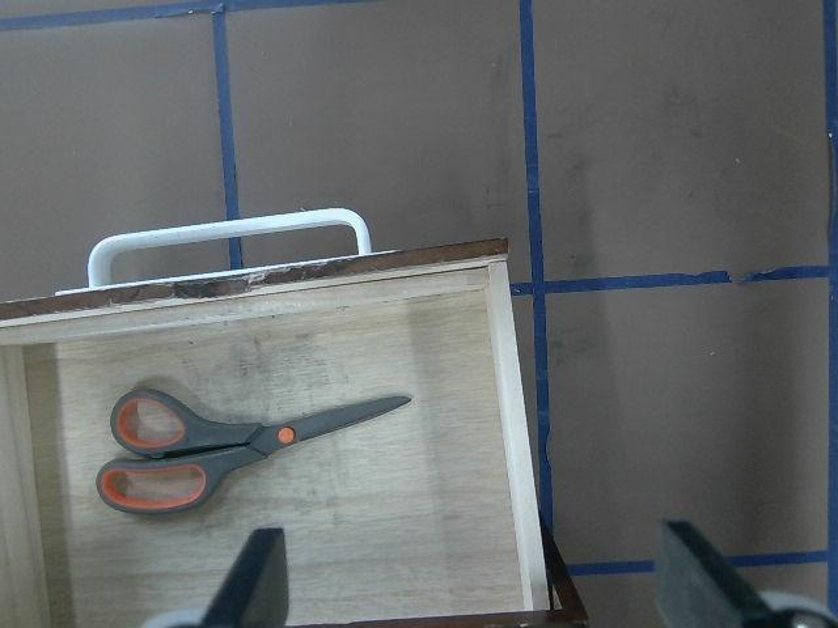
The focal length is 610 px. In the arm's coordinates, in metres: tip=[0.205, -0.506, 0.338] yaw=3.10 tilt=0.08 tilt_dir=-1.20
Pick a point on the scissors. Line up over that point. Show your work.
Scissors: at (190, 452)
Where the gripper would land: (453, 399)
Gap right in the image ≈ -0.166 m
Gap up in the image ≈ -0.031 m
Image right, in the arm's axes = (cos(yaw), sin(yaw)) = (cos(3.10), sin(3.10)) = (-0.999, 0.042)
Image up, in the arm's axes = (-sin(yaw), cos(yaw)) = (-0.042, -0.999)
Move = gap right × image right + gap up × image up = -0.166 × (-0.999, 0.042) + (-0.031) × (-0.042, -0.999) = (0.167, 0.024) m
Target = tip + move = (0.205, -0.506) + (0.167, 0.024) = (0.372, -0.482) m
Distance to move = √(0.167² + 0.024²) = 0.169 m
Already lined up (within 0.02 m)? 0.169 ≥ 0.02, so no
